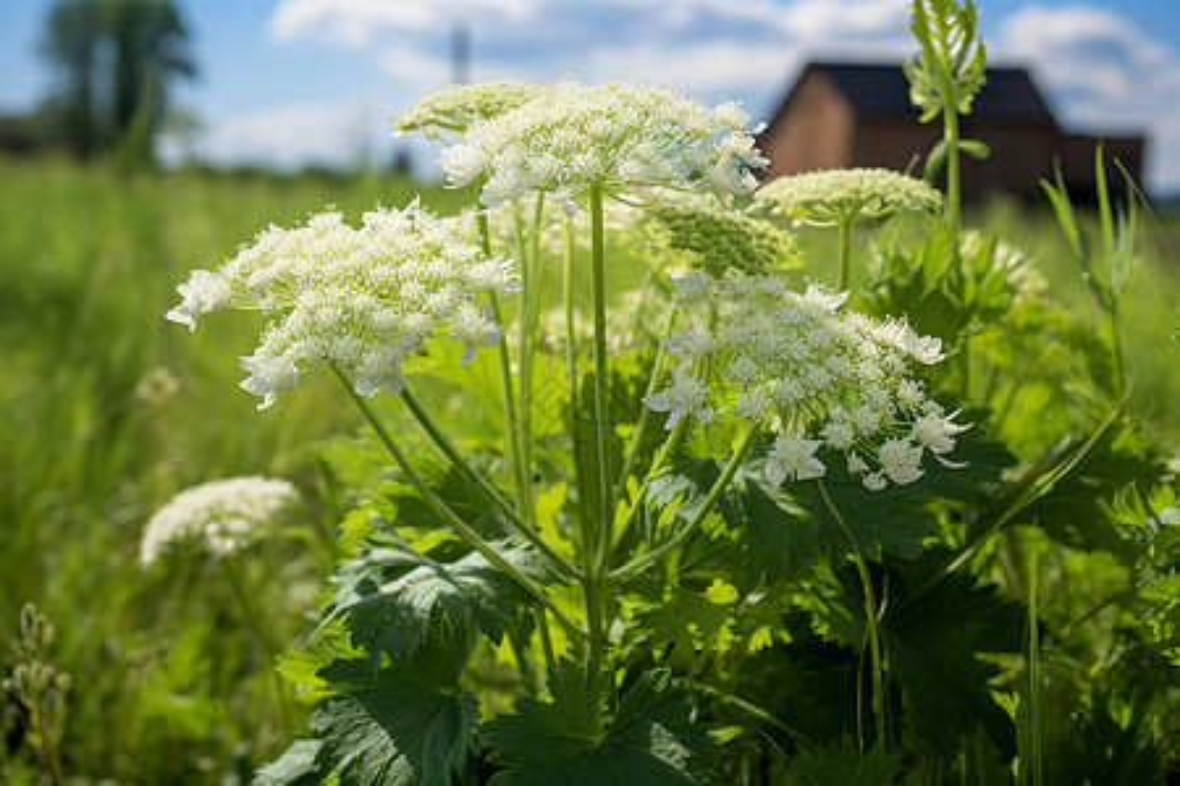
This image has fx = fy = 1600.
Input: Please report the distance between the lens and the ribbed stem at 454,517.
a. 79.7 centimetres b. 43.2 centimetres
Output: a
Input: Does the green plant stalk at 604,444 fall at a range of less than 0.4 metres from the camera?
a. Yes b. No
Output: b
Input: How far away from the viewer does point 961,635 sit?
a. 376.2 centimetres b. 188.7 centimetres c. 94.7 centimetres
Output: c
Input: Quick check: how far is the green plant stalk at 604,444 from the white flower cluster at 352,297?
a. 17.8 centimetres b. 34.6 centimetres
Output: a
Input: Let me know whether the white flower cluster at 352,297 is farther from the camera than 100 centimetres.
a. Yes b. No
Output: b
